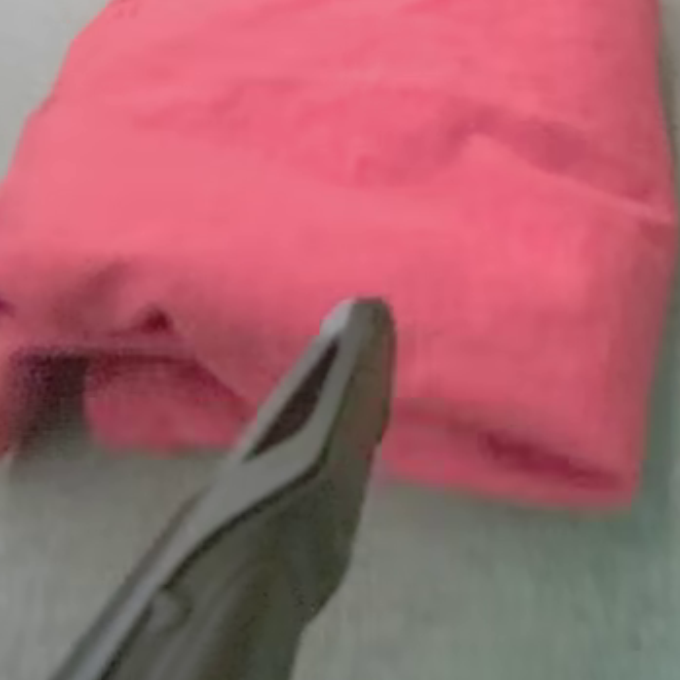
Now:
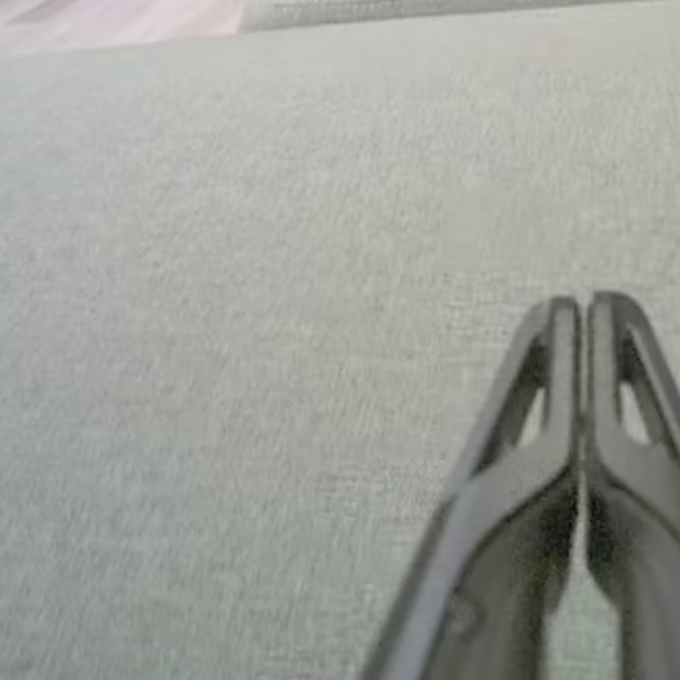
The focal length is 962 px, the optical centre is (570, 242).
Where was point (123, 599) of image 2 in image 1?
out of view
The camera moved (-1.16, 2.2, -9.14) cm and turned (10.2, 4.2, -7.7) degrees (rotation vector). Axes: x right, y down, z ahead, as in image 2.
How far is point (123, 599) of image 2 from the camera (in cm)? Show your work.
In image 1: out of view, so can't triangulate
Depth by eye: about 23.6 cm
